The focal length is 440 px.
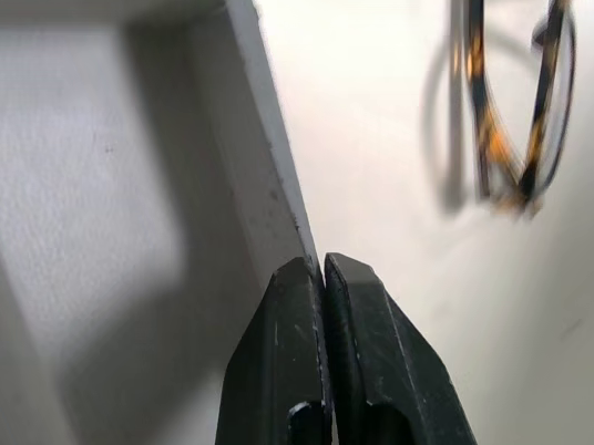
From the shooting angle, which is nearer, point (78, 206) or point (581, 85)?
point (78, 206)

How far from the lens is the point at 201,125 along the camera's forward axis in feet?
0.33

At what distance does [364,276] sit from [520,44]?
108 millimetres

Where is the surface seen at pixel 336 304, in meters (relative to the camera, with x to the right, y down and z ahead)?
(0.007, 0.015, 0.079)

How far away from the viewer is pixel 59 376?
0.280ft

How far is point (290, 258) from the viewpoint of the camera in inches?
3.83

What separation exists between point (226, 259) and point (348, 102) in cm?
5.4

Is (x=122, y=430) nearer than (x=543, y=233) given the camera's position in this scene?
Yes

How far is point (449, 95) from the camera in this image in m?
0.13

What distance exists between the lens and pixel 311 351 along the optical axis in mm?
65

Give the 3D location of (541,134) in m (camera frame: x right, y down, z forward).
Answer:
(0.080, -0.029, 0.146)

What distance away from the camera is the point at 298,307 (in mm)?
74

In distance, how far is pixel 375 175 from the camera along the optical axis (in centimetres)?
12.5

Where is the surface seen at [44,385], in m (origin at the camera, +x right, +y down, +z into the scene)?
(-0.051, 0.033, 0.085)

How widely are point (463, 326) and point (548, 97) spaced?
0.08 m

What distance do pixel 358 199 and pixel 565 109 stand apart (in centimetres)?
8.5

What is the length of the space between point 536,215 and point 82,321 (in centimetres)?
14.1

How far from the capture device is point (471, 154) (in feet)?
0.45

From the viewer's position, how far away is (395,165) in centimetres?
12.8

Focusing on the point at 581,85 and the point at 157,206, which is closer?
the point at 157,206
